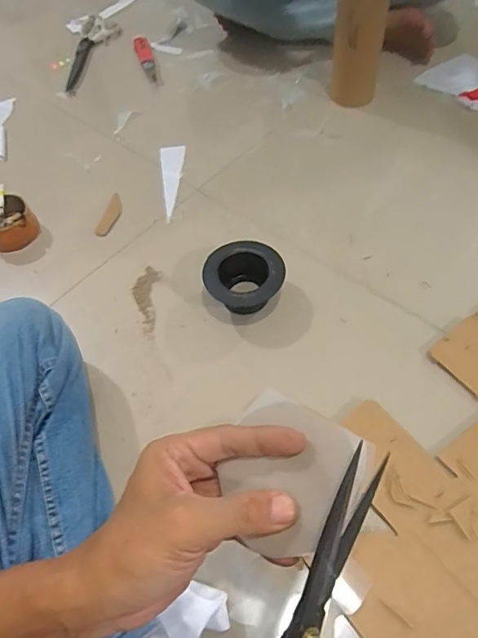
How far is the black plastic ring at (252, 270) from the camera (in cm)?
64.1
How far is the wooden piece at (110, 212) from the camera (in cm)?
77.3
